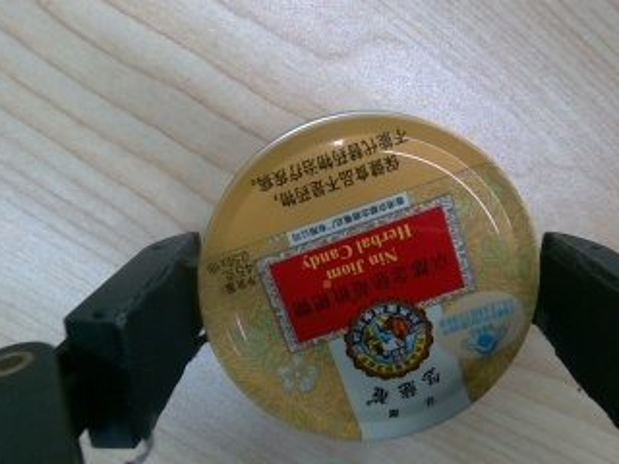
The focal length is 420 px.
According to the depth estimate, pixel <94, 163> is 102 mm from the camera.
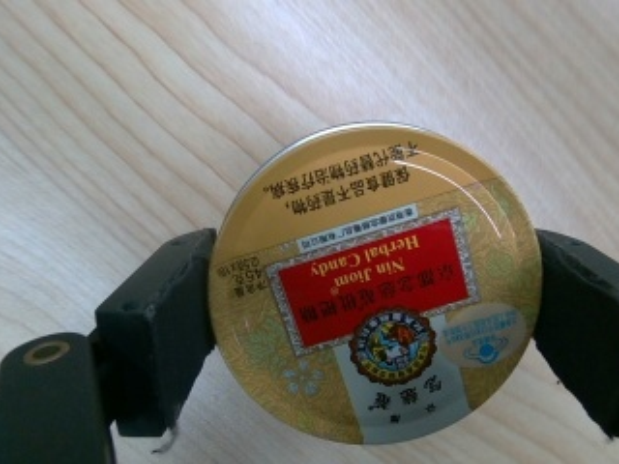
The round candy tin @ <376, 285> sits 74 mm from the camera.
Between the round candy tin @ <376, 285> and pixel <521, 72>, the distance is 92 mm.
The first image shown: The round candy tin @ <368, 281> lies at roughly 73 mm from the camera.
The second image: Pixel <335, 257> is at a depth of 73 mm.
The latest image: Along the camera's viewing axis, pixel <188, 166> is 124 mm out.
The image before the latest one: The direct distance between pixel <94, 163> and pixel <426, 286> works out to 81 mm.
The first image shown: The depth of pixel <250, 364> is 77 mm.
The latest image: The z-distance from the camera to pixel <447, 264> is 73 mm.
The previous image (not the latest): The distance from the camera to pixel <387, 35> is 95 mm.
